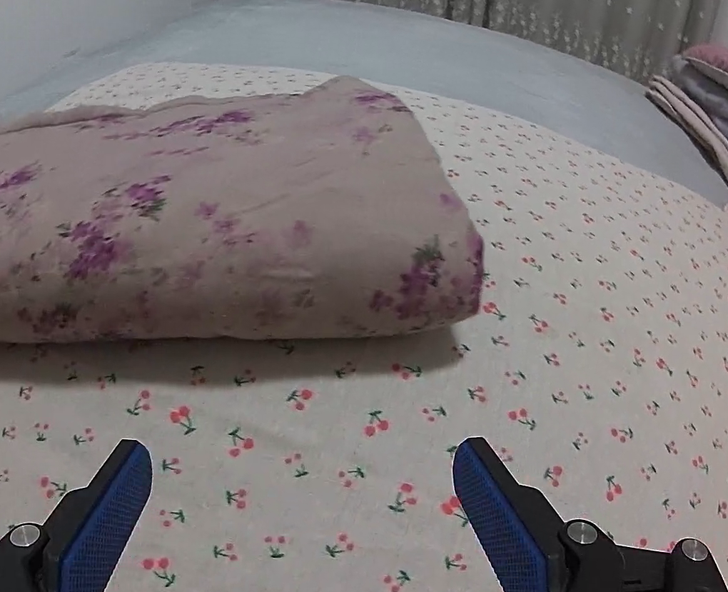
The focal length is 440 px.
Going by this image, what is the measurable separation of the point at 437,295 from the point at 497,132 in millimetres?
441

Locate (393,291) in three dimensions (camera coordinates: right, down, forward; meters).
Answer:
(0.017, -0.002, 0.250)

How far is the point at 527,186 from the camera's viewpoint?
0.48 metres

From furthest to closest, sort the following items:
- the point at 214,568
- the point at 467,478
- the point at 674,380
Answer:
the point at 674,380, the point at 214,568, the point at 467,478

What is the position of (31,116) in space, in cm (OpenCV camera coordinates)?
(-38.2, -22.4, 38.0)

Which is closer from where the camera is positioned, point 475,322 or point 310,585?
point 310,585

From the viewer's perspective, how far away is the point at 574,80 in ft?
3.35

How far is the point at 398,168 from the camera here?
0.28 m

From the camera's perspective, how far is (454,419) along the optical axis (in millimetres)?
259

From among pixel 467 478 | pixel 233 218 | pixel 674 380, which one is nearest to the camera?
pixel 467 478

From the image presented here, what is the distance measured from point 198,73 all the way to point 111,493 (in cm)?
78.3

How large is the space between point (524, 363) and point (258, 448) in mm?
190

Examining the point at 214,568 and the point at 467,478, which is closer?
the point at 467,478

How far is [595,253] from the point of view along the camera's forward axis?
16.35 inches

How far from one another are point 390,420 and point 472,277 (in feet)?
0.32

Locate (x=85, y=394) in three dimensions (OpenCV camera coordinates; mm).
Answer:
(-174, 62, 232)

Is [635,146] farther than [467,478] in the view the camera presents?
Yes

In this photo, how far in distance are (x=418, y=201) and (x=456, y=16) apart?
7.375 feet

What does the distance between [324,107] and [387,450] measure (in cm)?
28.2

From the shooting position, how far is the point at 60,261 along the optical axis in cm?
21.0

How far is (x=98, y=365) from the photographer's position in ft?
0.81

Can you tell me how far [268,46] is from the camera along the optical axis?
0.85m

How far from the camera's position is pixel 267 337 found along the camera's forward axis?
0.837ft
